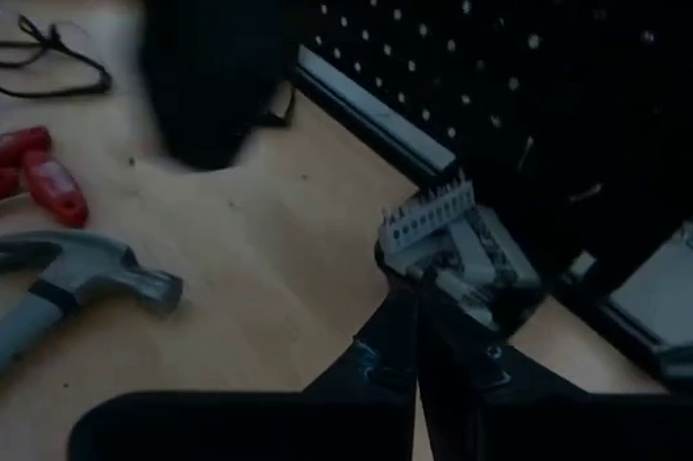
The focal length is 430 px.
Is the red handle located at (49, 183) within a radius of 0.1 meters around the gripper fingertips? no
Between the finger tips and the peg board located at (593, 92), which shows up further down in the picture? In the picture, the finger tips appear further down.
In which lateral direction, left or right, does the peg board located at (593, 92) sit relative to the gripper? Right!
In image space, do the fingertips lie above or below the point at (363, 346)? In the photo, the fingertips are above the point at (363, 346).
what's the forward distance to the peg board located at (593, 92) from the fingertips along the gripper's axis That'd be 209 millimeters.
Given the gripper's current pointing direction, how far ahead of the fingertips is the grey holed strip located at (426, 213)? It's 161 millimeters.
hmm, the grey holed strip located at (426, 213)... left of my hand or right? Right.
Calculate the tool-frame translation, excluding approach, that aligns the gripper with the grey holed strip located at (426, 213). The gripper should go 25 millimeters to the right and 31 millimeters down.
